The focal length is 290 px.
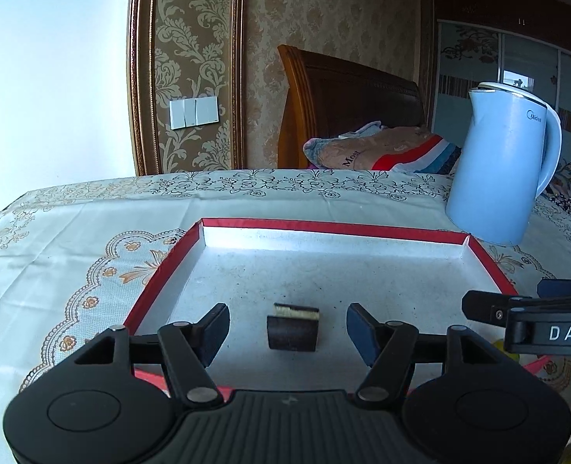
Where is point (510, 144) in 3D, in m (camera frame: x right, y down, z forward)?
(0.317, -0.126, 0.306)

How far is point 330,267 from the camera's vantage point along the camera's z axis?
296 mm

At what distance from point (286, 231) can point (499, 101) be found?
0.35 m

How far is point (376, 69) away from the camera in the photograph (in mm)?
1637

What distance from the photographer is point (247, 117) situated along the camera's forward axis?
1078 millimetres

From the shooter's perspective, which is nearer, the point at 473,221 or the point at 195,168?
the point at 473,221

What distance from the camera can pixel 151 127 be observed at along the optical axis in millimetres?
750

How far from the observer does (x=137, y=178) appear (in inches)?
21.56

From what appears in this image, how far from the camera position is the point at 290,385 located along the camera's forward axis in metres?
0.18

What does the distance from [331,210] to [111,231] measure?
1.046 feet

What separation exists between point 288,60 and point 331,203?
89.4 cm

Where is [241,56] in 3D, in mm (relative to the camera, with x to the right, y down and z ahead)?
(-154, -620, 890)

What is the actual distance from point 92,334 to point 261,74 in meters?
1.11

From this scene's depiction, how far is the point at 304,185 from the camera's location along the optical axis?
51.4 centimetres

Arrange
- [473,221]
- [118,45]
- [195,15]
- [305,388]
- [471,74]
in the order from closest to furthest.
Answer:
[305,388] → [473,221] → [118,45] → [195,15] → [471,74]

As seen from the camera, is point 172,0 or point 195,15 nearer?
point 172,0

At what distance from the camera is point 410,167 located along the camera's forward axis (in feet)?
3.72
